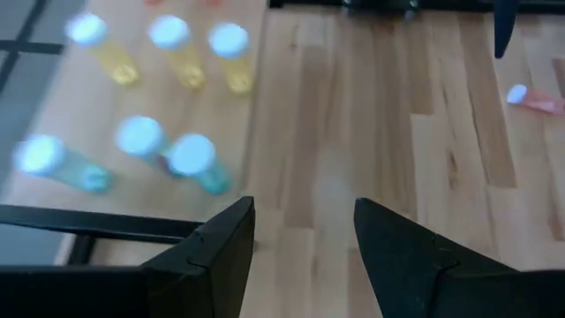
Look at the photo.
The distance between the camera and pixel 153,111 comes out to 10.0 in.
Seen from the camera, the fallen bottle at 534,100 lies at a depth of 16.0 in.
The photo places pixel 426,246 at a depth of 2.7 in.
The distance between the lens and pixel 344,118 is 15.9 in.
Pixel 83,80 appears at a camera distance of 10.5 in.
